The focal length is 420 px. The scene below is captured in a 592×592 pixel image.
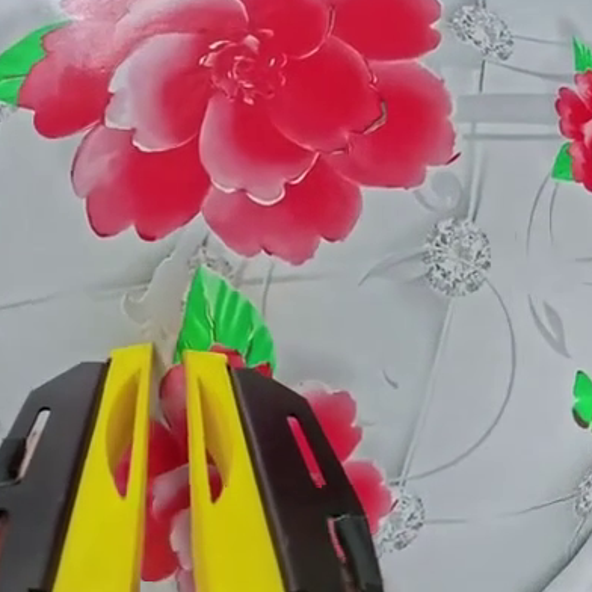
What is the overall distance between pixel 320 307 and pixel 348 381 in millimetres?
32

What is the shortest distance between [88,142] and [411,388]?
17.1 centimetres

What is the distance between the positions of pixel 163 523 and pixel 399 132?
0.635 ft

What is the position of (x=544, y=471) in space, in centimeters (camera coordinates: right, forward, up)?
(12.4, 18.0, -7.7)

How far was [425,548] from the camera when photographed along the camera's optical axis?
6.79 inches

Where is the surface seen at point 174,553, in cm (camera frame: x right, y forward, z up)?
(-4.9, 16.0, -11.4)

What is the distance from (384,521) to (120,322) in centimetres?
14.3

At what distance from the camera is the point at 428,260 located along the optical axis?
176 mm

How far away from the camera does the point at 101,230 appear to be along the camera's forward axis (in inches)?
6.35

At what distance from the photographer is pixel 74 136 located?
0.530 ft

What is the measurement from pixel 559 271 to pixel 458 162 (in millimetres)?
68

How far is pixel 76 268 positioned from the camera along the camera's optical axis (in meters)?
0.160

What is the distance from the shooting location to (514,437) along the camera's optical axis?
0.585ft

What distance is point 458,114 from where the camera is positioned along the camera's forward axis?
179mm

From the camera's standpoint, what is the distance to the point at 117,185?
0.534ft

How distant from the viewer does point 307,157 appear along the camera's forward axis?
171mm

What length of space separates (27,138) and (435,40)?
0.191 meters

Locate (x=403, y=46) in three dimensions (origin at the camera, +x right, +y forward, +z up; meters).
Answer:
(0.054, 0.178, 0.112)
